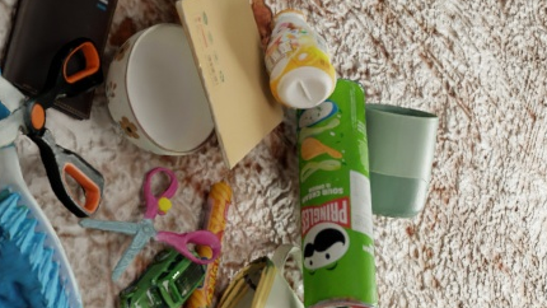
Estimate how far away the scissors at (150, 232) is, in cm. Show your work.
Edges: (85, 228), (171, 169)
Real size across the line of sight ≈ 8.9 cm
Apparent size = √((171 − 85)² + (228 − 169)²) = 104 px
Focal length ≈ 1170 px
Distance = focal length × real size ÷ apparent size = 1170 × 8.9 ÷ 104 = 100.1 cm
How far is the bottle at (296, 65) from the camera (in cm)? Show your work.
Edges: (297, 10), (297, 109)
Real size across the line of sight ≈ 9.6 cm
Apparent size = 109 − 10 = 99 px
Distance = focal length × real size ÷ apparent size = 1170 × 9.6 ÷ 99 = 113.5 cm
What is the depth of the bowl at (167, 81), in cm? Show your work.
Edges: (141, 30), (181, 155)
Real size across the line of sight ≈ 11.4 cm
Apparent size = √((181 − 141)² + (155 − 30)²) = 131 px
Distance = focal length × real size ÷ apparent size = 1170 × 11.4 ÷ 131 = 101.8 cm
